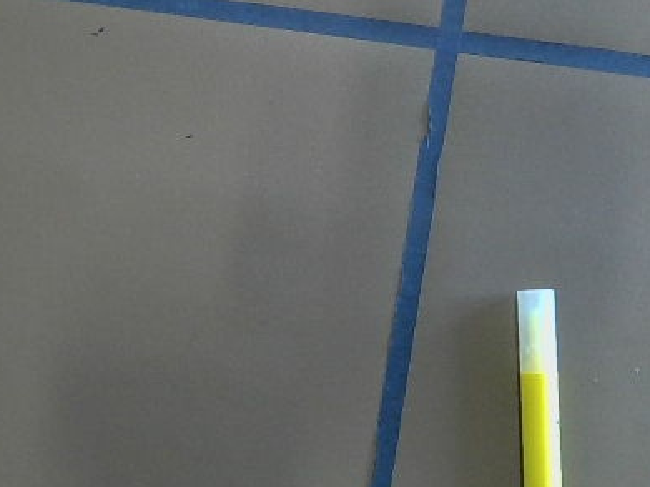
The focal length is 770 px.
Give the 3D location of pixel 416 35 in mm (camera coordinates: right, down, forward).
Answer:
(41, -94, 354)

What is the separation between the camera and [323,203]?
348 mm

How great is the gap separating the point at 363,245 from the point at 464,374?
0.073 m

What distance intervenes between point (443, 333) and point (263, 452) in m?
0.096

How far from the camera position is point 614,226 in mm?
340

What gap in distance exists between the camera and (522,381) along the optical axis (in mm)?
326

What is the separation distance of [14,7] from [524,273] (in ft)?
0.872

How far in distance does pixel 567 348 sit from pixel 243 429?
14.8 centimetres

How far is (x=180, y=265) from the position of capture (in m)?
0.349

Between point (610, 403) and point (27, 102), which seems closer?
point (610, 403)

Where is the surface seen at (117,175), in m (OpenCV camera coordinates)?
(-0.095, -0.031, 0.355)

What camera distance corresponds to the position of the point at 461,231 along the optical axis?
0.344 m

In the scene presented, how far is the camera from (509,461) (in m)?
0.331

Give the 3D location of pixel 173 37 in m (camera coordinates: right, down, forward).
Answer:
(-0.070, -0.095, 0.361)

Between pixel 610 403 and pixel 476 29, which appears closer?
pixel 610 403

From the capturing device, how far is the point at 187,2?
1.188 ft

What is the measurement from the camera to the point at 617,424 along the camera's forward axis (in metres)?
0.331

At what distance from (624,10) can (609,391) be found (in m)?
0.170

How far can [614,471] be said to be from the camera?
0.329 metres

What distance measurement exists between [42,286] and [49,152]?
0.062 m
